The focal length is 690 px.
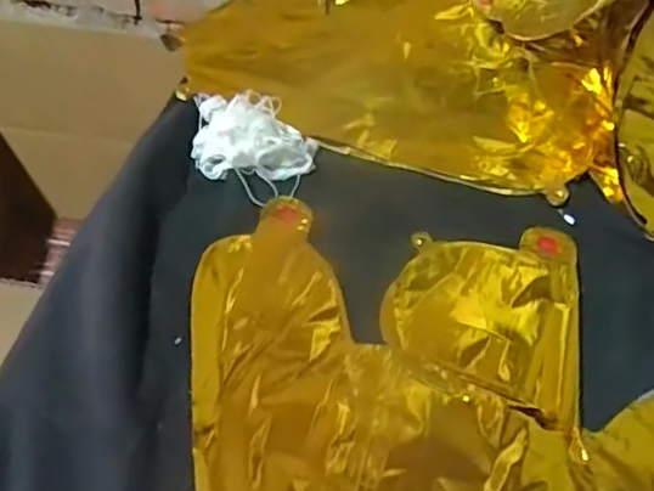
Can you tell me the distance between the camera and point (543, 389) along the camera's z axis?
447 millimetres

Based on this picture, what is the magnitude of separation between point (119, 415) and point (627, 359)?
32.9 cm

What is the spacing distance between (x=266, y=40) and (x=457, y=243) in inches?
11.06

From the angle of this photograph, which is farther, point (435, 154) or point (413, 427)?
point (435, 154)

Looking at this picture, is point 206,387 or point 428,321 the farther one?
point 428,321

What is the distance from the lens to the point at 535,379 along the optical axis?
0.45m

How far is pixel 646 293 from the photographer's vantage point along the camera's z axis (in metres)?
0.48

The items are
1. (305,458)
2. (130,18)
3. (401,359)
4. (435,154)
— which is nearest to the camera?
(305,458)

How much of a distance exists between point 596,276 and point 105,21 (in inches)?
33.36

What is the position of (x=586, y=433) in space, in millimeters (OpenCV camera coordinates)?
(162, 117, 429)

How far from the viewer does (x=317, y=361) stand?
0.45 metres

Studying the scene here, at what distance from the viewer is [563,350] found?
46.1 cm

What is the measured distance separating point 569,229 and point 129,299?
1.084 ft

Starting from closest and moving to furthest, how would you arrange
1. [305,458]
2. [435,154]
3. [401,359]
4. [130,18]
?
[305,458]
[401,359]
[435,154]
[130,18]

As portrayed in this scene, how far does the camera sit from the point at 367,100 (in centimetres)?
61.1

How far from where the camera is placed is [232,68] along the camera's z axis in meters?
0.64

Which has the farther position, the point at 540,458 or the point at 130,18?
the point at 130,18

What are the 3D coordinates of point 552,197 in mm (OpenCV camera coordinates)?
(178, -38, 542)

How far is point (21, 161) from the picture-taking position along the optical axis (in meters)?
1.12

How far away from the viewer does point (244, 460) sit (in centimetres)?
41.0

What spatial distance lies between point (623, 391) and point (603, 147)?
0.689 feet

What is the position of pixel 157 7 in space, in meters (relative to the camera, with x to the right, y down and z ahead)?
(-0.249, -0.350, 1.009)

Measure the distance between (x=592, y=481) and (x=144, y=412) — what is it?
27.4cm
